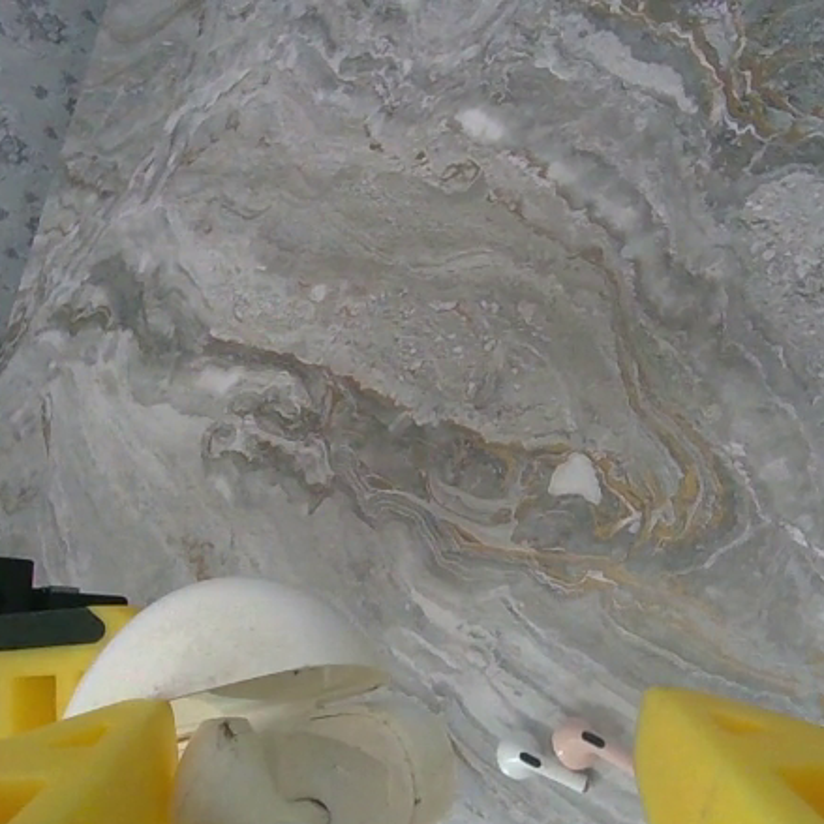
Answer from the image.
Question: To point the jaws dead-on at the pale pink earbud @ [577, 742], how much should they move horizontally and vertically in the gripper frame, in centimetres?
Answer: Right: 5.7cm, down: 11.9cm.

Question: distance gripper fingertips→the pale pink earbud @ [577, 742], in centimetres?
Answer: About 17.1cm.

